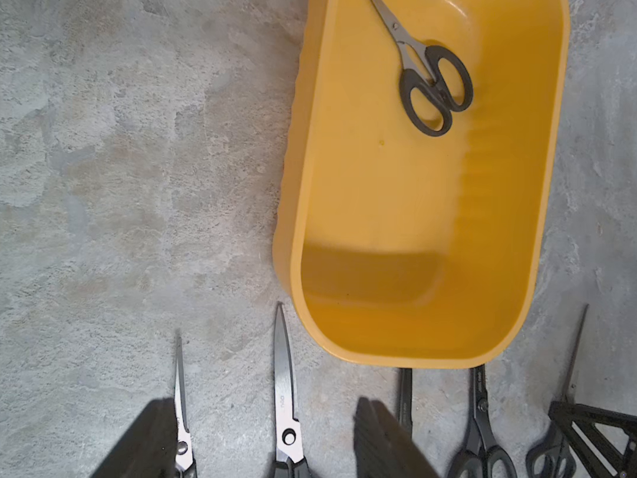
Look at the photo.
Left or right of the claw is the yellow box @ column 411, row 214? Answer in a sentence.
From the hand's current position, the yellow box is to the right.
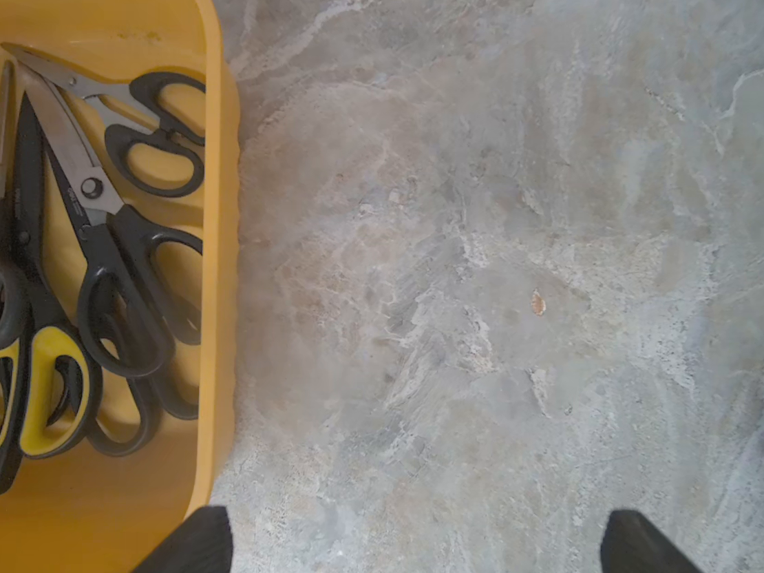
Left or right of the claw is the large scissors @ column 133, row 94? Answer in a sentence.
From the hand's current position, the large scissors @ column 133, row 94 are to the left.
